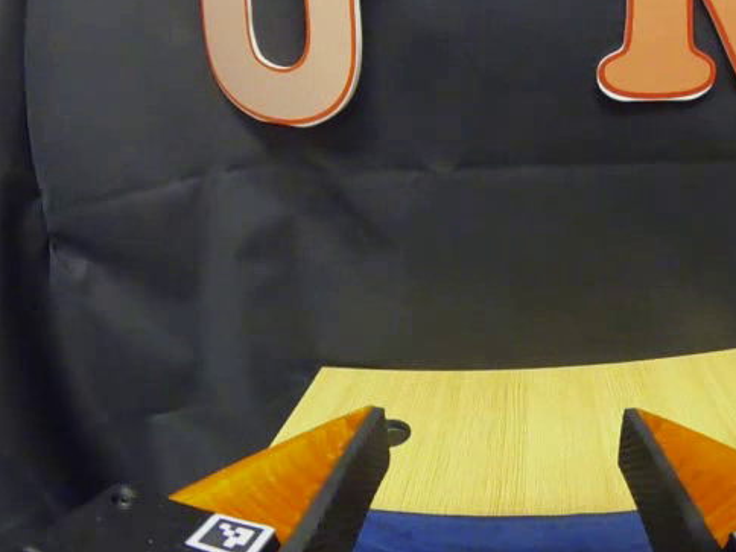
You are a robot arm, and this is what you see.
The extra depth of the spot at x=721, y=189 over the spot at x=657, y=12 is 9.9 centimetres.
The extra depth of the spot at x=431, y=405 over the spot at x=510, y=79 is 22.7 centimetres.
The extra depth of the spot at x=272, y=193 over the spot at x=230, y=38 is 11.5 centimetres.
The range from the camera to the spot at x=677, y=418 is 52.3 centimetres.
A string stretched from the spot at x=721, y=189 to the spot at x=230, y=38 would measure 65.4 centimetres.
